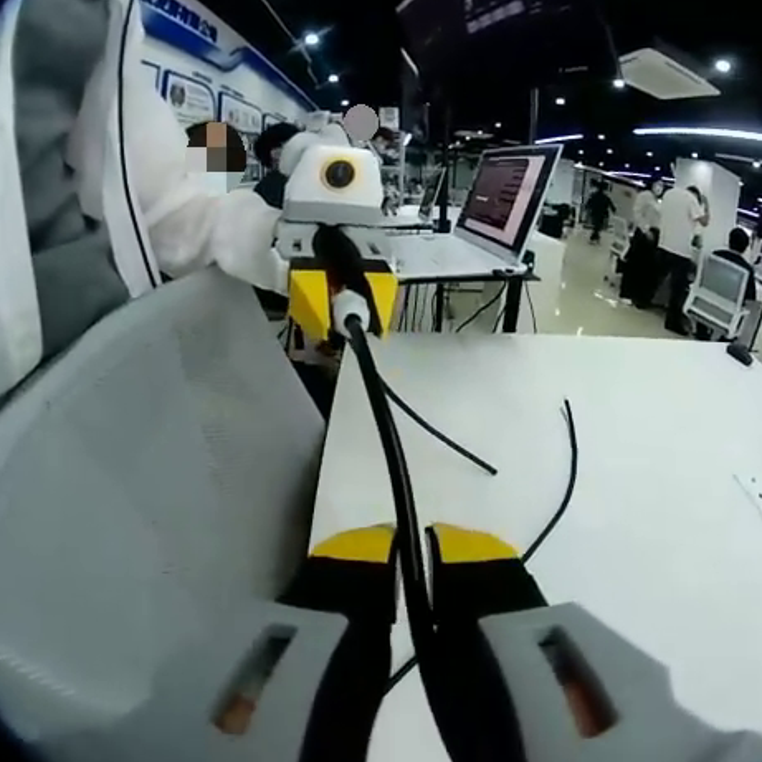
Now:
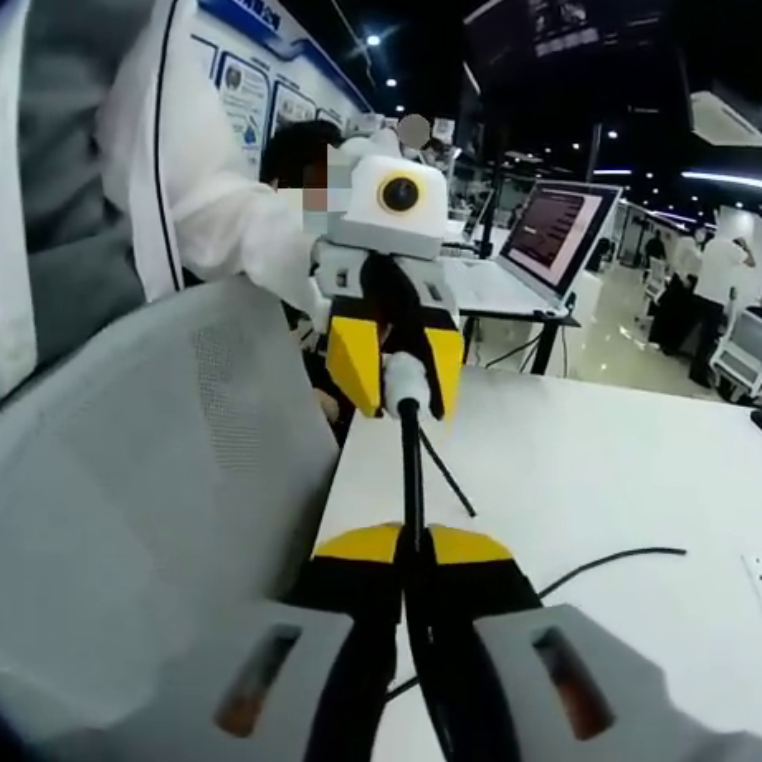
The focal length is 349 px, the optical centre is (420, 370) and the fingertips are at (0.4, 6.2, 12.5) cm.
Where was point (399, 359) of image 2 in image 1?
[343, 294]
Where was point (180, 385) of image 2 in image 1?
[171, 371]
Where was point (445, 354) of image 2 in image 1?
[382, 290]
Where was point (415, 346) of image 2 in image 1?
[357, 286]
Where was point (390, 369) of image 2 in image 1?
[337, 302]
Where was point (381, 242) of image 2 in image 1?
[327, 215]
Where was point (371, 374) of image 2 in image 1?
[322, 308]
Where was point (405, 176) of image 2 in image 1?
[343, 158]
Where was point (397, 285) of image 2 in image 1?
[341, 245]
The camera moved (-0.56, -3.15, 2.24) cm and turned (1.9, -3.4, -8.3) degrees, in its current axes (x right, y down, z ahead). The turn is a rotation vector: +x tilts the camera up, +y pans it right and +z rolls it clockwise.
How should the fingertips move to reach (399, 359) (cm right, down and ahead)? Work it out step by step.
In image 1: (343, 294)
Lens distortion: small
Without the rotation = (343, 294) rotated by (-1.9, 3.4, 8.3) degrees = (376, 298)
Disparity in y = 298 − 359 = -61 px
Pixels from centre = 298 − 370 = -72 px
Depth = (focal length × move down − pixels from centre × move ahead) ÷ disparity = (349 × (-3.15) − (-72) × 2.24) ÷ (-61) = (-1099.35 − (-161.28)) ÷ (-61) = -938.07 ÷ (-61) = 15.4 cm
Right of the camera = (x − centre x) × depth ÷ focal length = (399 − 420) × 15.4 ÷ 349 = -0.9 cm
Down from the camera = (y − centre y) × depth ÷ focal length = (359 − 370) × 15.4 ÷ 349 = -0.5 cm
From the fingertips = (right, down, depth) − fingertips = (-0.9, -0.5, 15.4) − (0.4, 6.2, 12.5) = (-1.3, -6.7, 2.9) cm
If I closed now, would that point be between the fingertips? no
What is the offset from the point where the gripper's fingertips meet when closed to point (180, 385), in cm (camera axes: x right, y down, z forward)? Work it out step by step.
In image 1: (171, 371)
Lens distortion: too large to triangulate
Estimated depth ≈ 22.6 cm
Right of the camera ≈ -18.7 cm
Down from the camera ≈ 1.2 cm
From the fingertips = (right, down, depth) − fingertips = (-18.7, 1.2, 22.6) − (0.4, 6.2, 12.5) = (-19.1, -5.0, 10.1) cm
If I closed now, would that point be between the fingertips? no
